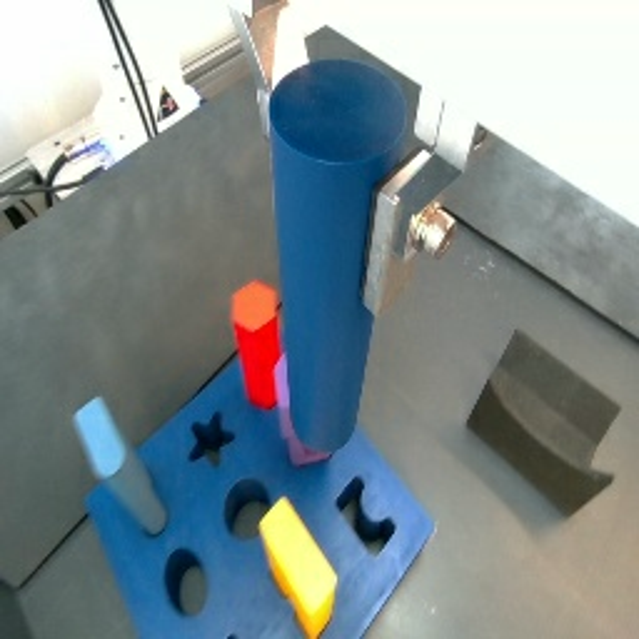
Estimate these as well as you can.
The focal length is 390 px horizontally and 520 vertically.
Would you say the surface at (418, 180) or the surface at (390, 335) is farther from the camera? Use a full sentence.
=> Seen from the camera, of the surface at (418, 180) and the surface at (390, 335) the further one is the surface at (390, 335).
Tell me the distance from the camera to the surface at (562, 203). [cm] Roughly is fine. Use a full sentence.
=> From where the picture was taken, the surface at (562, 203) is about 53 cm away.
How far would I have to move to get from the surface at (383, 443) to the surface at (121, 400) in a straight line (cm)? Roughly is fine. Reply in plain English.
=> Straight-line distance, the surface at (383, 443) to the surface at (121, 400): 29 cm.
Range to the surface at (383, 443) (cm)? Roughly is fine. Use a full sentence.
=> Looking through the camera, the surface at (383, 443) is about 44 cm away.
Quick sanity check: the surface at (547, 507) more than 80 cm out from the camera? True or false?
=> false
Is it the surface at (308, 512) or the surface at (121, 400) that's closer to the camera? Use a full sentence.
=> Of the surface at (308, 512) and the surface at (121, 400), the camera is closer to the surface at (308, 512).
